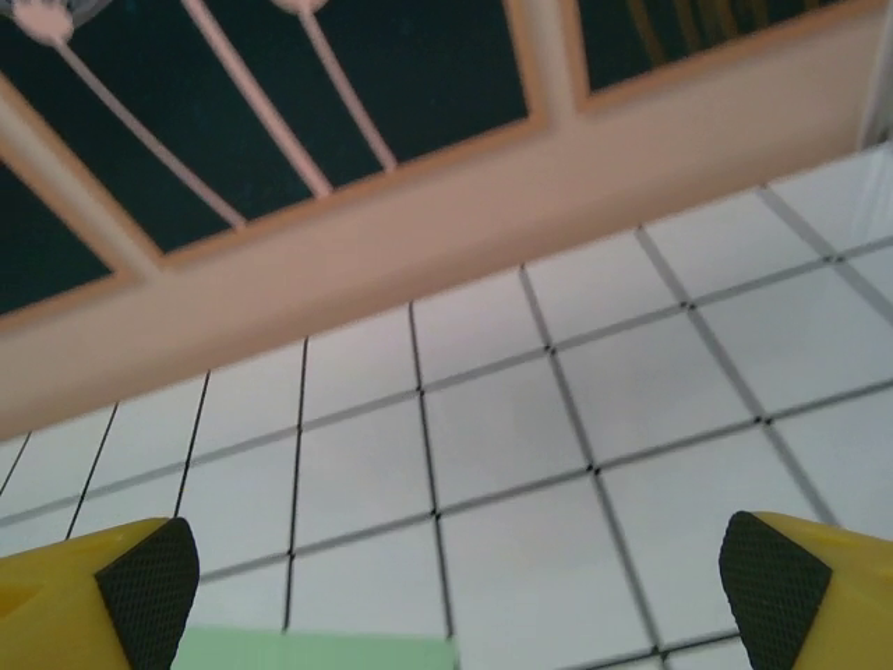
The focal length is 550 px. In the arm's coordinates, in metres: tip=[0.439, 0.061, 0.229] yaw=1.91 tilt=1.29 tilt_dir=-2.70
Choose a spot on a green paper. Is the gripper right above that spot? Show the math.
Green paper: pixel (205, 648)
Where the gripper would land: below the picture
Offset right in the picture: about -0.230 m
Offset up in the picture: about 0.066 m
Picture right, in the arm's axes = (cos(yaw), sin(yaw)) = (cos(1.91), sin(1.91)) = (-0.333, 0.943)
Picture up, in the arm's axes = (-sin(yaw), cos(yaw)) = (-0.943, -0.333)
Move = offset right * picture right + offset up * picture up = -0.230 * (-0.333, 0.943) + 0.066 * (-0.943, -0.333) = (0.014, -0.239) m
Goal = tip + move = (0.439, 0.061) + (0.014, -0.239) = (0.453, -0.178) m
Distance to move = sqrt(0.014^2 + (-0.239)^2) = 0.239 m
Lined up (within 0.02 m)? 0.239 >= 0.02, so no
